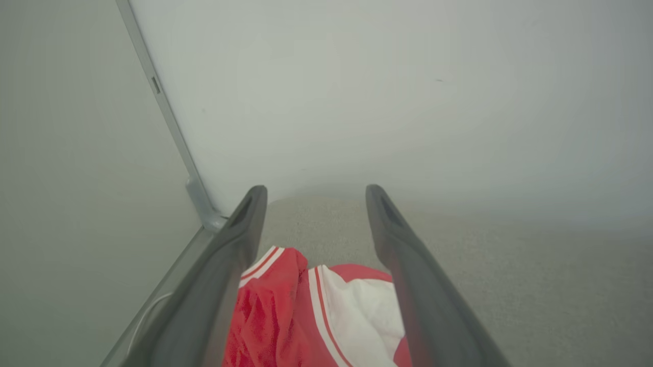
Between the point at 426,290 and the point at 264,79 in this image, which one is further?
the point at 264,79

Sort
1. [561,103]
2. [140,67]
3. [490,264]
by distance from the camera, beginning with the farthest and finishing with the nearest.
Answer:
[140,67]
[561,103]
[490,264]

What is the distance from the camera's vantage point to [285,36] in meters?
0.467

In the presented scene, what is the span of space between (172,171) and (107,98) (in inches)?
8.73

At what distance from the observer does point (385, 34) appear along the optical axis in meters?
0.419

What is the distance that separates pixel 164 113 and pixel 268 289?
52.1cm

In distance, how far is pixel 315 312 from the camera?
9.82 inches

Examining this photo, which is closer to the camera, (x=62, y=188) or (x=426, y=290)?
(x=426, y=290)

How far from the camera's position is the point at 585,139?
0.401 meters

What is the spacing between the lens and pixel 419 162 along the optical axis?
51.5 centimetres

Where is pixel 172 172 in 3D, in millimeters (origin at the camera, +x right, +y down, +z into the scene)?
(-385, -6, 629)

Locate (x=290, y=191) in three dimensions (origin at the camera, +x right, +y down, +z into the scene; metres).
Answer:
(-0.092, 0.045, 0.668)

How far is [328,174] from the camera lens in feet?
1.969

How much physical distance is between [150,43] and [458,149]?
0.704 metres

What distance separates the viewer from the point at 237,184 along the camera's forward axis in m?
0.717

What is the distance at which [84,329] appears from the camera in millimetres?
466

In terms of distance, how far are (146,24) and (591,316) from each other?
899 millimetres
